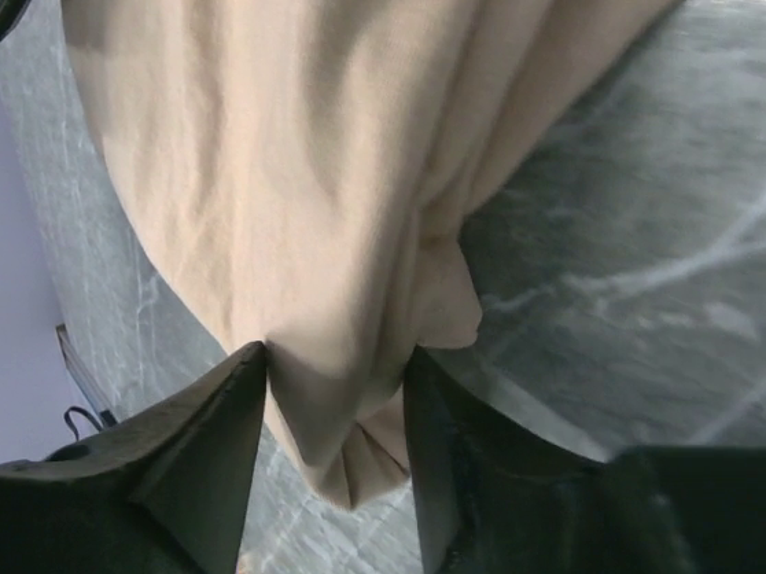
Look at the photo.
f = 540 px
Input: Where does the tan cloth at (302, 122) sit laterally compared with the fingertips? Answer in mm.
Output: left 3 millimetres
